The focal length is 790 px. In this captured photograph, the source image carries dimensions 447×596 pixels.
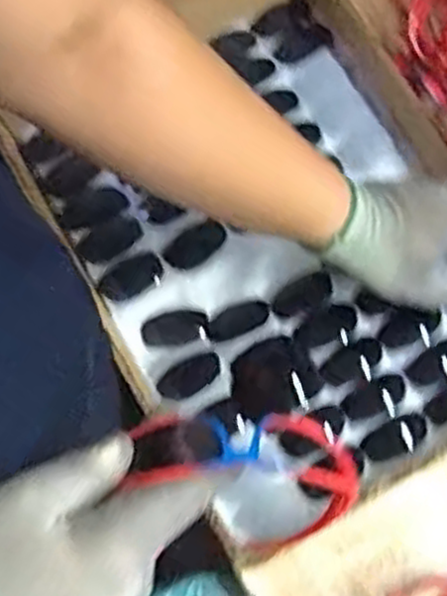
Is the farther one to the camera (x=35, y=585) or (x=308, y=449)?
(x=308, y=449)

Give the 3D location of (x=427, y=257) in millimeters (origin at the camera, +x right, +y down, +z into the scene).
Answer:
(144, -28, 552)

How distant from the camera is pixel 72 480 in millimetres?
345

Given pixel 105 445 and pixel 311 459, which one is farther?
pixel 311 459

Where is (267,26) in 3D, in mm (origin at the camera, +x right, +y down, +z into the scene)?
(40, -244, 729)

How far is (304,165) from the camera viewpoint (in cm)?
51.2

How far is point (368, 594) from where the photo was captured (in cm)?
59.2

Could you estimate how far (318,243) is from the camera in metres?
0.535

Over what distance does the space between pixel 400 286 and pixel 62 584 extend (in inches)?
12.90

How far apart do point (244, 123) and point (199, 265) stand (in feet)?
0.647

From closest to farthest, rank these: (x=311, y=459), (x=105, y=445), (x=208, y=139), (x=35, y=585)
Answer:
1. (x=35, y=585)
2. (x=105, y=445)
3. (x=208, y=139)
4. (x=311, y=459)

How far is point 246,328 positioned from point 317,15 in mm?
288

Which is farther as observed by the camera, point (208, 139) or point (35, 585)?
point (208, 139)

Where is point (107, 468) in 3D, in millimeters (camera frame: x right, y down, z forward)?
(-53, 79, 361)

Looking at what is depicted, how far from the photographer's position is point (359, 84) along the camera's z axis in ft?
2.298

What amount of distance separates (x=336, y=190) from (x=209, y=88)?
0.111 m

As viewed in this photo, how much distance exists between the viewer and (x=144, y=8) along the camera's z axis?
43.8 cm

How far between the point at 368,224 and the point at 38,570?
0.326m

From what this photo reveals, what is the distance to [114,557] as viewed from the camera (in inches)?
12.95

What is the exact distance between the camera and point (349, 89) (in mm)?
702

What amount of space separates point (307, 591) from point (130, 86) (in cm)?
39.7

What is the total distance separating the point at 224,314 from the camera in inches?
26.04

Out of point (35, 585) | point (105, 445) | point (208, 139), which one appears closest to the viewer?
point (35, 585)
